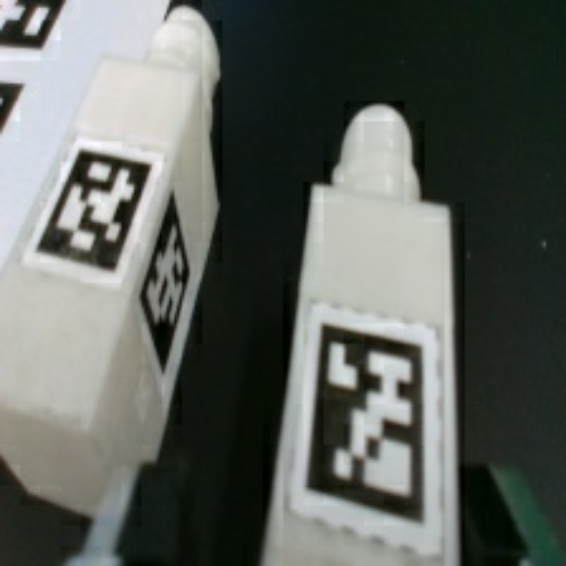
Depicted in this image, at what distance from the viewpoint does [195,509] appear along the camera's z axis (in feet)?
0.322

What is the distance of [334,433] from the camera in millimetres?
71

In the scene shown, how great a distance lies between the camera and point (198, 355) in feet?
0.374

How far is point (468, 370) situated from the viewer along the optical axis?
110mm

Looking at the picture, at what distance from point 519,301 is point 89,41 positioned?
0.571ft

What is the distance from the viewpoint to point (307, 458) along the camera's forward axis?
7.0 cm

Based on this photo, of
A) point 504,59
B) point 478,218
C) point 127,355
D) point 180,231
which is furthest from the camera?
point 504,59

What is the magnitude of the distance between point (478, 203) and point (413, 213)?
56mm

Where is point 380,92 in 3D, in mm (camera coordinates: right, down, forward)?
(36, -41, 155)

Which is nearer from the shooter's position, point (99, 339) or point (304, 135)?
point (99, 339)

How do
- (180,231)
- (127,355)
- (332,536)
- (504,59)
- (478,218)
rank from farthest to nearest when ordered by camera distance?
1. (504,59)
2. (478,218)
3. (180,231)
4. (127,355)
5. (332,536)

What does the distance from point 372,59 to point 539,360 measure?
3.50 inches

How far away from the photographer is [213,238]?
13.0 cm

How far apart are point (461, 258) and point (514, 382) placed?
0.026m

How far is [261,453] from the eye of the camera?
103 millimetres

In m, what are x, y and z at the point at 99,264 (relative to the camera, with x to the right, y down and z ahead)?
(-0.041, -0.002, 0.088)

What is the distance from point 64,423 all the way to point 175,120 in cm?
5.1

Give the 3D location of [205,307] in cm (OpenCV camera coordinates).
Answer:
(-2.4, 0.5, 12.0)

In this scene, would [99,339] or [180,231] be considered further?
[180,231]

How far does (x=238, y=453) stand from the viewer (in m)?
0.103

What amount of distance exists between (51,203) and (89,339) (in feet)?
0.090

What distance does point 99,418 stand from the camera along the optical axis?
0.077m

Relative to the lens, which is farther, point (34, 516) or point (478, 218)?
point (478, 218)
